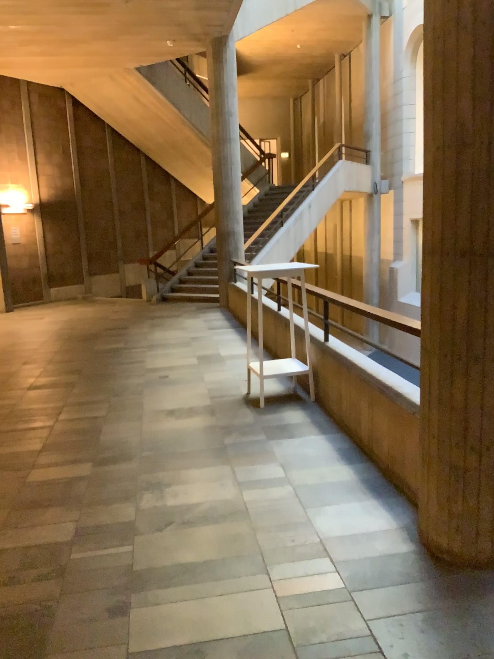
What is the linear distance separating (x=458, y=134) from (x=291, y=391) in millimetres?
3032

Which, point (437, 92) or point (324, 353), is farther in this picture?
point (324, 353)

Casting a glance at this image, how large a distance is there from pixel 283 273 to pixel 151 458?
192 cm

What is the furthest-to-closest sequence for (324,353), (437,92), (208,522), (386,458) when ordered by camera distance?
1. (324,353)
2. (386,458)
3. (208,522)
4. (437,92)

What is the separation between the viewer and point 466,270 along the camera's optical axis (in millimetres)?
2227

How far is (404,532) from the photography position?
8.88 ft

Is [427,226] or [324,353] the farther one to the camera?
[324,353]

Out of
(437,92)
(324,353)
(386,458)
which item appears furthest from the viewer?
(324,353)

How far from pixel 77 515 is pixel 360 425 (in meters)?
1.93

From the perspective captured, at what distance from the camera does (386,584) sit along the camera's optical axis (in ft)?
7.64

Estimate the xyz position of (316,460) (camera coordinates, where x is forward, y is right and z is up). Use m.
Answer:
(3.56, 0.46, -0.90)

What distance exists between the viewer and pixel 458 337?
7.48 feet

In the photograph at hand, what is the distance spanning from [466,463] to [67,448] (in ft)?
9.00

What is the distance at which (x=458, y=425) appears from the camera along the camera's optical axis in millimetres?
2350

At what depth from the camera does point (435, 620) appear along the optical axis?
2.12 m

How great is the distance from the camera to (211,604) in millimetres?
2256

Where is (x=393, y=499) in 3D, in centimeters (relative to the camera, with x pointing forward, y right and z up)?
(303, 81, -97)

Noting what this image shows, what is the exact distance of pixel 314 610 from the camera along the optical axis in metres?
2.20

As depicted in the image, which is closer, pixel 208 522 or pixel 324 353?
pixel 208 522

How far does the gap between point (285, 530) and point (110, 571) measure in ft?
2.82

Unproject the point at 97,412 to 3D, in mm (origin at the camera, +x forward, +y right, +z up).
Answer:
(4676, -1259, -761)

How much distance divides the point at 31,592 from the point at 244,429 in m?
2.03

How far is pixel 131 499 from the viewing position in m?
3.14
